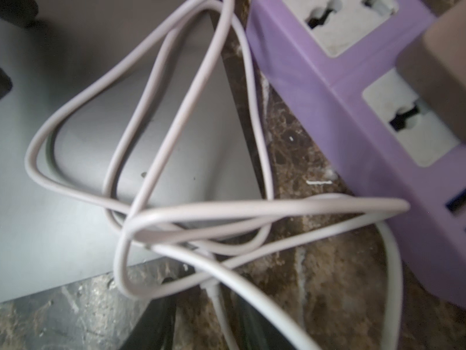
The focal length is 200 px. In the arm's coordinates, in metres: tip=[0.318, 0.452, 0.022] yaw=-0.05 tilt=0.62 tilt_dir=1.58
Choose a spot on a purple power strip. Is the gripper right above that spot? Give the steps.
Purple power strip: at (351, 80)
Spot straight below the gripper: (207, 285)
Offset right in the picture ≈ 0.056 m
Offset up in the picture ≈ 0.081 m
Picture right, in the arm's axes = (cos(yaw), sin(yaw)) = (cos(-0.05), sin(-0.05)) = (0.999, -0.050)
Picture up, in the arm's axes = (-sin(yaw), cos(yaw)) = (0.050, 0.999)
Move = offset right × picture right + offset up × picture up = 0.056 × (0.999, -0.050) + 0.081 × (0.050, 0.999) = (0.060, 0.078) m
New position = tip + move = (0.318, 0.452) + (0.060, 0.078) = (0.378, 0.530) m
Distance to move = √(0.060² + 0.078²) = 0.098 m
Lined up (within 0.02 m)? 0.098 ≥ 0.02, so no
